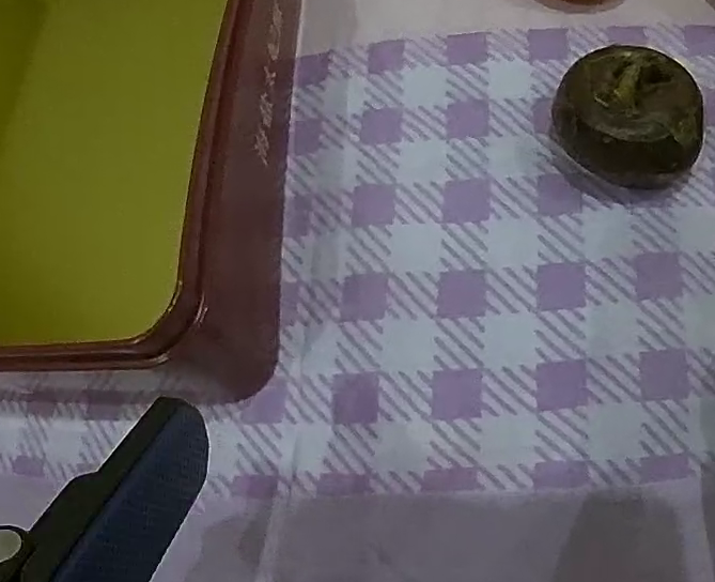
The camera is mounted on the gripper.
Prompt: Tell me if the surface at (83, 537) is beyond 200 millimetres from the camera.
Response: nope

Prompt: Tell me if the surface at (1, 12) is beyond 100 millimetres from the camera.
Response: yep

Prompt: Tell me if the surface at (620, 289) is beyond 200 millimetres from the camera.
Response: nope

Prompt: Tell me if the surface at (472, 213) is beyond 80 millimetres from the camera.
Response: yep

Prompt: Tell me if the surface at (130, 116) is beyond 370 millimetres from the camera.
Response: nope

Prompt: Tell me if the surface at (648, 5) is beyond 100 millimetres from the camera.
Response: yep

